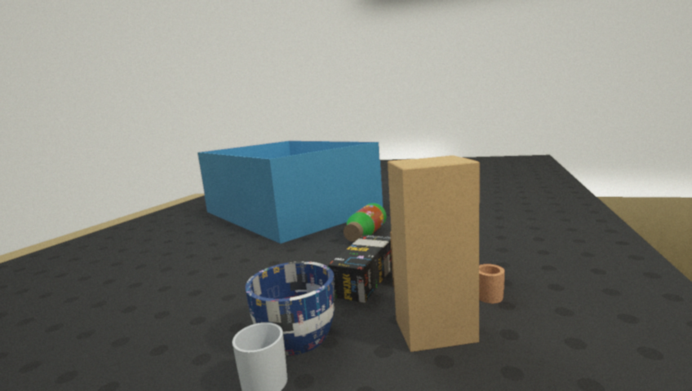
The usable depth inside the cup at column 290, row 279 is 5.9 centimetres.
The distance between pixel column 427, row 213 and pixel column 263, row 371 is 18.1 centimetres.
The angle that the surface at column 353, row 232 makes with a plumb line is 0°.
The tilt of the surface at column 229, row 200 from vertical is 0°.
